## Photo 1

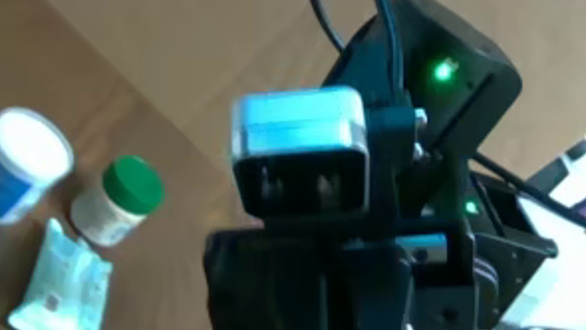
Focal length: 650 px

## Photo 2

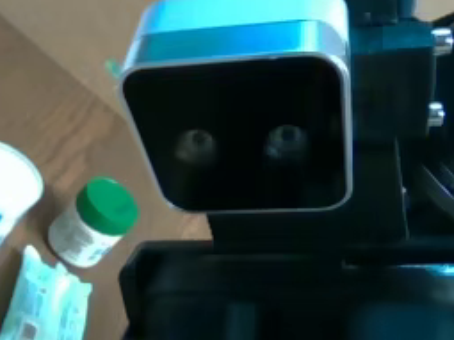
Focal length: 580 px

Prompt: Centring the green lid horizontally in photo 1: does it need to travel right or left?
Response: right

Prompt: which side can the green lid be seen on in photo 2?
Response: left

